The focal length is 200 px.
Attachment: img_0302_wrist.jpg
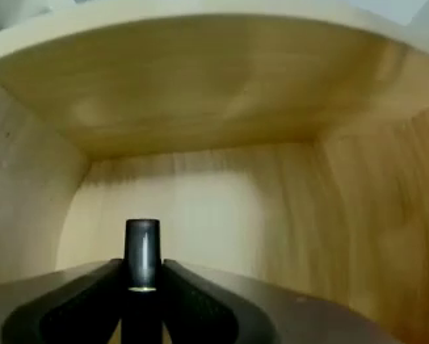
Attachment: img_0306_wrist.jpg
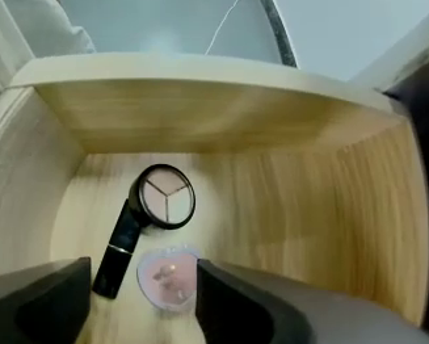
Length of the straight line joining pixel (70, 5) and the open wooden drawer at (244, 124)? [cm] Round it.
roughly 135cm
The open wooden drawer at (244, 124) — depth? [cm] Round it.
roughly 14cm
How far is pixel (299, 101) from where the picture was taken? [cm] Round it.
roughly 12cm
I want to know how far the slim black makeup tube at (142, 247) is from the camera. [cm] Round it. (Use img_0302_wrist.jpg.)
roughly 10cm
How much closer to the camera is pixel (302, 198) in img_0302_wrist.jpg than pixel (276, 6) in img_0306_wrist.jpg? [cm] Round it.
94cm
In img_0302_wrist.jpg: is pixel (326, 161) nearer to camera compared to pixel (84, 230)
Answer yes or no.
no
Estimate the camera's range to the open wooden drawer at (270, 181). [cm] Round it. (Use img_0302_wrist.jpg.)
roughly 14cm
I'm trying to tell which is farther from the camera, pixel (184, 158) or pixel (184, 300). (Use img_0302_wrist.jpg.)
pixel (184, 158)
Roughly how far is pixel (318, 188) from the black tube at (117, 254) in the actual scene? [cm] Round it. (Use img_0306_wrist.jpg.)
roughly 20cm
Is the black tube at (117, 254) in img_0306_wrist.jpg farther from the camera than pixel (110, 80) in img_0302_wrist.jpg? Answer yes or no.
yes
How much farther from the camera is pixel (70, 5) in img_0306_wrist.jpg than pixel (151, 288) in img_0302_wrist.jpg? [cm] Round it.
62cm
